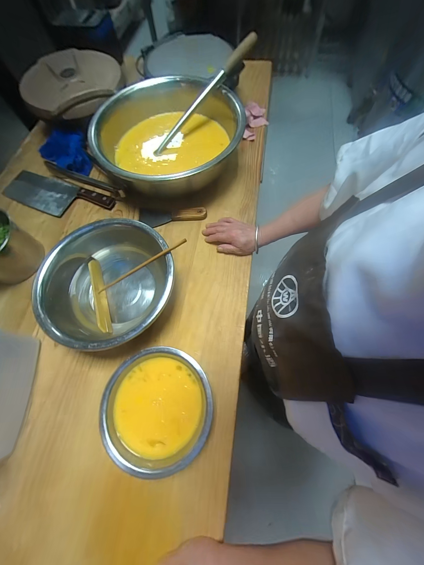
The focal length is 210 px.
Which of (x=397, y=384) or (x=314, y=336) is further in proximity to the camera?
(x=314, y=336)

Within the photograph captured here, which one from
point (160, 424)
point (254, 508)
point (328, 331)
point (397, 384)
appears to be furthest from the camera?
point (254, 508)

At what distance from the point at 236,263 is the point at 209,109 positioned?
46.4 centimetres

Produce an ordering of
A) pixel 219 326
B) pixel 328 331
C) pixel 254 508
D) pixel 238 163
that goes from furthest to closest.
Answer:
pixel 254 508, pixel 238 163, pixel 219 326, pixel 328 331

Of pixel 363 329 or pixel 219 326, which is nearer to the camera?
pixel 363 329

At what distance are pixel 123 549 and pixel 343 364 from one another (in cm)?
46.6

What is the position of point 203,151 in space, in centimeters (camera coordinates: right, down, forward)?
(-2.5, -37.0, 59.3)

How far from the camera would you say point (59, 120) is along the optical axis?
2.029ft

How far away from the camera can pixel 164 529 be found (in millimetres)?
347

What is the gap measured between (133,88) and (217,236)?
1.567ft

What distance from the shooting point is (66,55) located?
62.7 centimetres

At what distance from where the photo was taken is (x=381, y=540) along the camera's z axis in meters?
0.175

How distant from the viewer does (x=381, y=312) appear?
0.518 ft

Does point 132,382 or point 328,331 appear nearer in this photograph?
point 328,331

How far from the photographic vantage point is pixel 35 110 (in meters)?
0.623

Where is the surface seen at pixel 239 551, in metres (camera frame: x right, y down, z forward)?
(0.039, 0.377, 0.294)

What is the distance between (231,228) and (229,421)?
40.4 centimetres

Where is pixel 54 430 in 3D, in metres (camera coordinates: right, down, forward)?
(-0.308, 0.289, 0.410)

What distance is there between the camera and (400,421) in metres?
0.152

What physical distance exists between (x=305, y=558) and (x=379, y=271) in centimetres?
31.9

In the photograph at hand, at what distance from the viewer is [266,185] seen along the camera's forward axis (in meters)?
1.951

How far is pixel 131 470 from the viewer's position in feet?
1.099

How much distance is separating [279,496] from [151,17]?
3417mm
